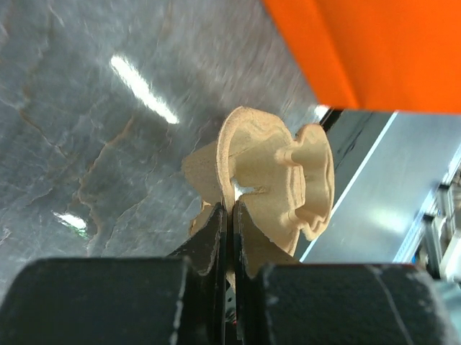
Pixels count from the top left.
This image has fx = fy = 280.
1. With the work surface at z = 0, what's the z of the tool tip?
13.6cm
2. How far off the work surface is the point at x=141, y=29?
0.0cm
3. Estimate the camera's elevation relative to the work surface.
24.8cm
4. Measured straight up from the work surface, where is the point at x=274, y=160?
11.0cm
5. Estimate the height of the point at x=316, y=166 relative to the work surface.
7.8cm
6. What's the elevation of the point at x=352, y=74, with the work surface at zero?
6.4cm
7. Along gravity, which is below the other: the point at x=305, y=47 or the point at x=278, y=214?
the point at x=305, y=47
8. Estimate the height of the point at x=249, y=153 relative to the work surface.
10.5cm
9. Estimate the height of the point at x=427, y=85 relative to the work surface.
13.9cm
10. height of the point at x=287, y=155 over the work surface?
11.1cm
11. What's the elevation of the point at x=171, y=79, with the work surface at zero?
0.0cm
